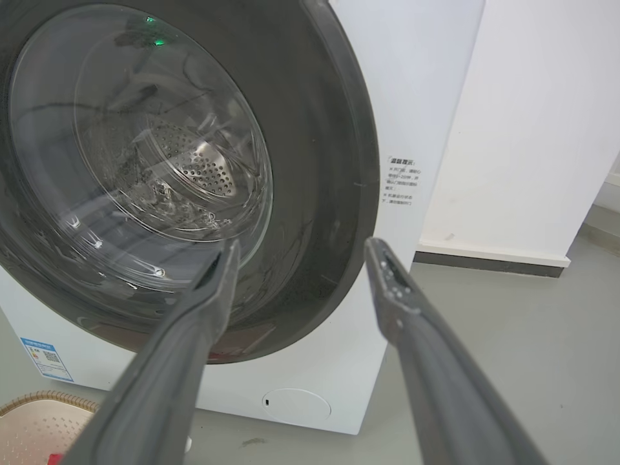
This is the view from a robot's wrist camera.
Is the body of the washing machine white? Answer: Yes, the body of the washing machine is white.
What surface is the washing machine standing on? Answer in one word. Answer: Floor
From where this photo was taken, how far away is the spot at [55, 413]? I need it in centimeters. Reply in plain English. Answer: Relative to the camera, the spot at [55, 413] sits at a depth of 44.8 centimeters.
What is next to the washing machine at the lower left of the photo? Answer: A light-coloured basket with a tan rim is next to the washing machine.
